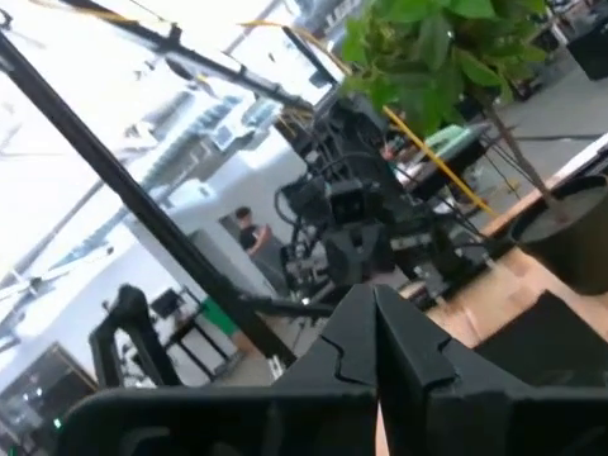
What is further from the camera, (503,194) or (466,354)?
(503,194)

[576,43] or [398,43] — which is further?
[576,43]

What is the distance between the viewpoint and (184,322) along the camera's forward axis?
4763 millimetres

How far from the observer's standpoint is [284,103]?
4785 mm

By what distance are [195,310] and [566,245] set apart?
4.728 meters

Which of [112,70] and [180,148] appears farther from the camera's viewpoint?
[180,148]

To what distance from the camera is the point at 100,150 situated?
74.2cm

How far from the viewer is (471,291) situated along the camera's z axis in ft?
2.153

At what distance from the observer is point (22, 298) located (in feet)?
14.504

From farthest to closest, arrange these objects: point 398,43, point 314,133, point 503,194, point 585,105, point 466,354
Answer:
point 585,105
point 503,194
point 314,133
point 398,43
point 466,354

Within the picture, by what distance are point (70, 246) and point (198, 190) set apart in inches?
57.01

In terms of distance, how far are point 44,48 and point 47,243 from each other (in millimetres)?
2219

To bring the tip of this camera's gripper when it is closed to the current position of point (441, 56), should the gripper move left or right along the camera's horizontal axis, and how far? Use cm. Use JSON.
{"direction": "right", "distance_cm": 9.6}

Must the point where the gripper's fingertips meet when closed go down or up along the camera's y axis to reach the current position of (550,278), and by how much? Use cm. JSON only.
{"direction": "down", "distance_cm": 4.7}

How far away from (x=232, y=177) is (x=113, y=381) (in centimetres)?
432.3

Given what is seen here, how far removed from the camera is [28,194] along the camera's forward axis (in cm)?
385.3

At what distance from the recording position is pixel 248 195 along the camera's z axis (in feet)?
16.280

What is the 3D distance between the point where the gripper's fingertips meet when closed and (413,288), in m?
0.767

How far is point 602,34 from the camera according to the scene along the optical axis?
4.055 meters

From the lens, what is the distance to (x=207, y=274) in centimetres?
77.0

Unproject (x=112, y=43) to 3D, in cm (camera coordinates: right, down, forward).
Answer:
(-148.5, -143.6, 333.6)

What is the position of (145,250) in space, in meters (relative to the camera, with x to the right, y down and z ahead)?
(-1.813, 0.256, 4.899)

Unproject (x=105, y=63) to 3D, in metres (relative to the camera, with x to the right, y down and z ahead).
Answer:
(-1.581, -1.317, 3.443)

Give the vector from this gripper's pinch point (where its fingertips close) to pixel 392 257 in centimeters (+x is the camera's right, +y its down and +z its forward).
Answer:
(8.3, 1.5, 36.4)

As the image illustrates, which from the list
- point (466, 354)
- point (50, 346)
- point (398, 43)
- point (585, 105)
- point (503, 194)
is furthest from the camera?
point (50, 346)

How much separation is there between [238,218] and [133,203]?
4.189m

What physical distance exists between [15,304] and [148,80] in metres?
2.646
